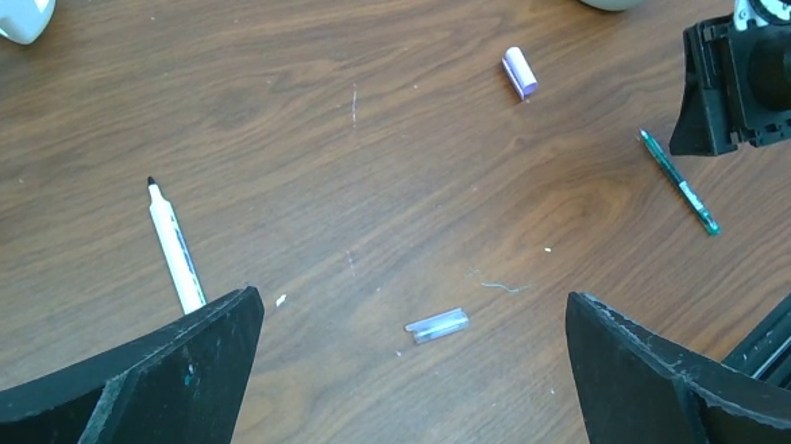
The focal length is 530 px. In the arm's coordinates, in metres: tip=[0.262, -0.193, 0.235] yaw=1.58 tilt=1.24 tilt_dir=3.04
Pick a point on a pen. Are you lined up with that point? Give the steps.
Pen: at (186, 285)
Going straight down, the gripper lands at: (323, 374)
Gap right in the image ≈ -0.090 m
Gap up in the image ≈ 0.050 m
Image right, in the arm's axes = (cos(yaw), sin(yaw)) = (cos(1.58), sin(1.58)) = (-0.009, 1.000)
Image up, in the arm's axes = (-sin(yaw), cos(yaw)) = (-1.000, -0.009)
Move = gap right · image right + gap up · image up = -0.090 · (-0.009, 1.000) + 0.050 · (-1.000, -0.009) = (-0.049, -0.090) m
Target = tip + move = (0.262, -0.193) + (-0.049, -0.090) = (0.213, -0.283) m
Length of the move = √((-0.049)² + (-0.090)²) = 0.102 m
Lined up (within 0.02 m)? 0.102 ≥ 0.02, so no
